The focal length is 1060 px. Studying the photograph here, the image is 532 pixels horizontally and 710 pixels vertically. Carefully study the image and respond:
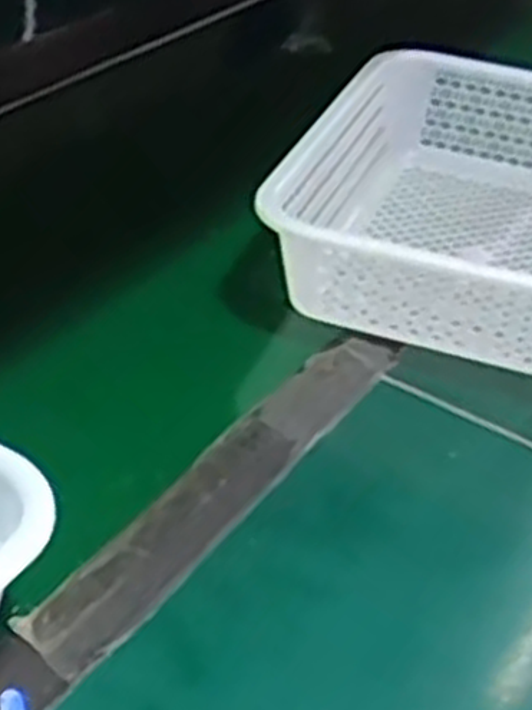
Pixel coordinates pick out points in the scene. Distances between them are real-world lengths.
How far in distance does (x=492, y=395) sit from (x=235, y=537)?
0.783 ft

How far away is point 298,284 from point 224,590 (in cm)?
27.1

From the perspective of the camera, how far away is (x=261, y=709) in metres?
0.473

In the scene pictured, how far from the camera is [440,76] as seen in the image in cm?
99.2

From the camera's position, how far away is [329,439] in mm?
644

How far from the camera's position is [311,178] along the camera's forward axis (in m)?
0.766

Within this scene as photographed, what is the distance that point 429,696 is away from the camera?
493 millimetres

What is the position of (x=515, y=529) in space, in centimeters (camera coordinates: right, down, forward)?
(14.3, 10.1, 60.6)

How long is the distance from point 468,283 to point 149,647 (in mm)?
313

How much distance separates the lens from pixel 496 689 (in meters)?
0.503

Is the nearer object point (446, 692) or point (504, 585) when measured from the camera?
point (446, 692)

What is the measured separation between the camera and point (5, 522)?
1.552 feet

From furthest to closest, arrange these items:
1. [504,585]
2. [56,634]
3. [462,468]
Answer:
[462,468] → [504,585] → [56,634]

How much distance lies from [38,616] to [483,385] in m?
0.360

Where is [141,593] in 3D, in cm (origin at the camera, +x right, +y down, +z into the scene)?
(-6.3, 12.0, 51.9)

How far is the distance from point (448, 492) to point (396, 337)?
0.521 feet

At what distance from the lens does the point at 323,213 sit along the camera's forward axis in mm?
775

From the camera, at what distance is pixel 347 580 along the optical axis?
552mm

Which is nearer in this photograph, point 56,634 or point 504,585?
point 56,634

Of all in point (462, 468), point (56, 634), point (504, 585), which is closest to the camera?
point (56, 634)

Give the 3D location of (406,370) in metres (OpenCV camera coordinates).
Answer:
(0.094, 0.012, 0.723)

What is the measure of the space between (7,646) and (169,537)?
10.9 centimetres
